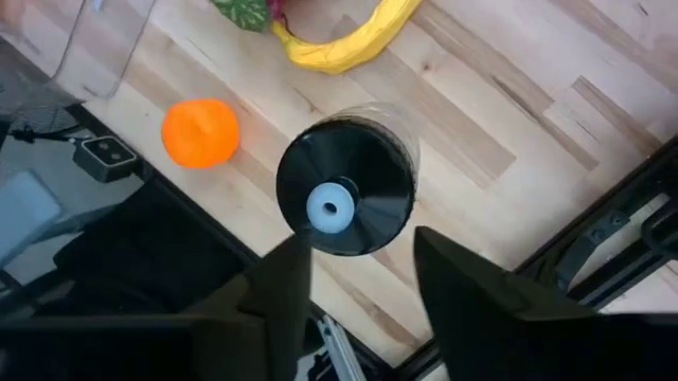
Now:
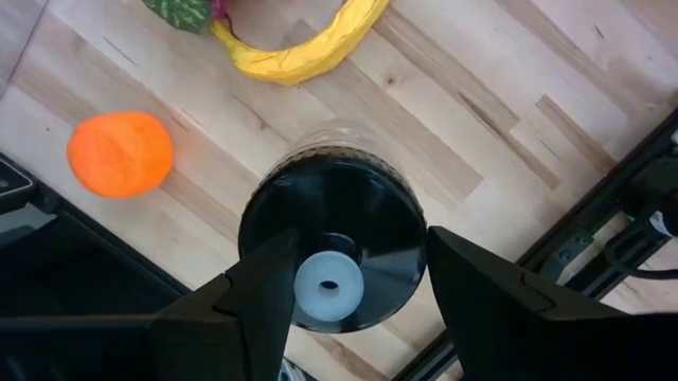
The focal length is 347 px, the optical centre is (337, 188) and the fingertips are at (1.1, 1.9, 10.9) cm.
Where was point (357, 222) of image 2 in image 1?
[358, 170]
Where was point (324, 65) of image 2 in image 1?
[364, 54]
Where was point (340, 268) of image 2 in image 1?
[339, 195]
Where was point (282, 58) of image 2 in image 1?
[327, 50]
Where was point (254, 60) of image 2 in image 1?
[304, 53]
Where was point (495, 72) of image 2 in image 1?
[529, 55]
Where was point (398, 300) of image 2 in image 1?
[388, 231]
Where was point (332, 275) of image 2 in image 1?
[332, 199]
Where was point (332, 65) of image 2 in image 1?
[371, 54]
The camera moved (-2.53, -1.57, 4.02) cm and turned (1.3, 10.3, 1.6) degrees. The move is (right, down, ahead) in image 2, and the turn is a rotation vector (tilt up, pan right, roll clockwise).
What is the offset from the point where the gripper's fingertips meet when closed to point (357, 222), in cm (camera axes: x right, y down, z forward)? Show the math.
Match in image 1: (358, 170)
Lens distortion: small
Without the rotation = (358, 170) rotated by (-1.3, -10.3, -1.6) degrees = (295, 178)
Parallax in x = 295 - 357 = -62 px
Pixels from centre = 295 - 337 = -42 px
Depth = (focal length * move right - pixels from centre * move ahead) / parallax = (347 * (-2.53) - (-42) * 4.02) / (-62) = (-877.91 - (-168.84)) / (-62) = -709.07 / (-62) = 11.4 cm
Right of the camera = (x - centre x) * depth / focal length = (357 - 337) * 11.4 / 347 = 0.7 cm
Down from the camera = (y - centre y) * depth / focal length = (222 - 188) * 11.4 / 347 = 1.1 cm
Offset = (right, down, depth) - fingertips = (0.7, 1.1, 11.4) - (1.1, 1.9, 10.9) = (-0.4, -0.8, 0.5) cm
Between the fingers? maybe
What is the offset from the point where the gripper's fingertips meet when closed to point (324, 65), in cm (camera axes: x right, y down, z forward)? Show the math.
Match in image 1: (364, 54)
Lens distortion: small
Without the rotation = (364, 54) rotated by (-1.3, -10.3, -1.6) degrees = (298, 63)
Parallax in x = 298 - 324 = -26 px
Pixels from centre = 298 - 337 = -39 px
Depth = (focal length * move right - pixels from centre * move ahead) / parallax = (347 * (-2.53) - (-39) * 4.02) / (-26) = (-877.91 - (-156.78)) / (-26) = -721.13 / (-26) = 27.7 cm
Right of the camera = (x - centre x) * depth / focal length = (324 - 337) * 27.7 / 347 = -1.0 cm
Down from the camera = (y - centre y) * depth / focal length = (65 - 188) * 27.7 / 347 = -9.8 cm
Offset = (right, down, depth) - fingertips = (-1.0, -9.8, 27.7) - (1.1, 1.9, 10.9) = (-2.1, -11.7, 16.8) cm
Between the fingers? no
